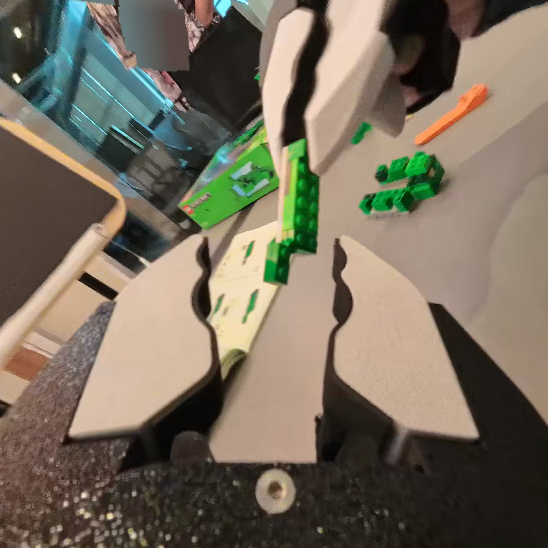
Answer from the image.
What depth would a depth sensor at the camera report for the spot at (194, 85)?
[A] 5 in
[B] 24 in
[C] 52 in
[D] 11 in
C
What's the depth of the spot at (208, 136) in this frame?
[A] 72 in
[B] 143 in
B
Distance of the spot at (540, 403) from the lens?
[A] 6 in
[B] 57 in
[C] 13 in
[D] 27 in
A
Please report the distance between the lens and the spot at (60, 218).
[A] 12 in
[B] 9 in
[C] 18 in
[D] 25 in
C
